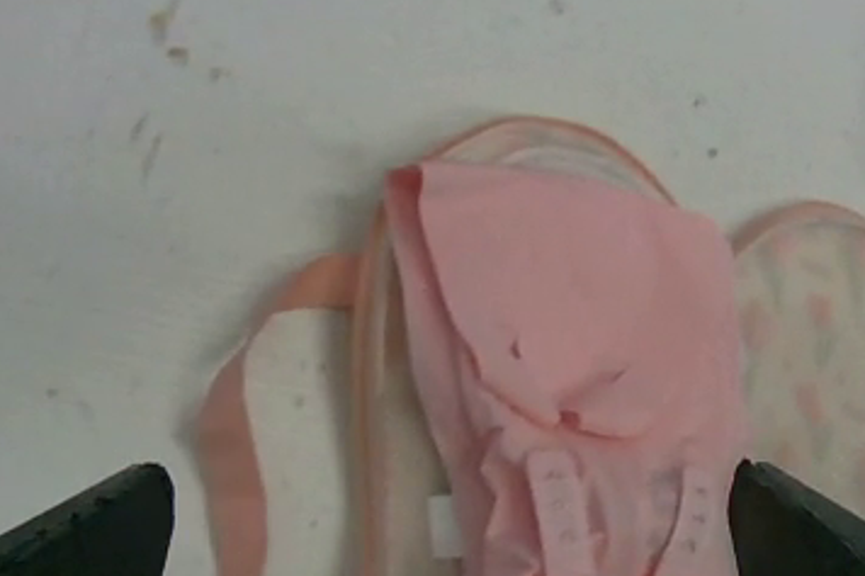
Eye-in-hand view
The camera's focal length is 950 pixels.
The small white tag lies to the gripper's left.
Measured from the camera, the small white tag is 364 mm away.
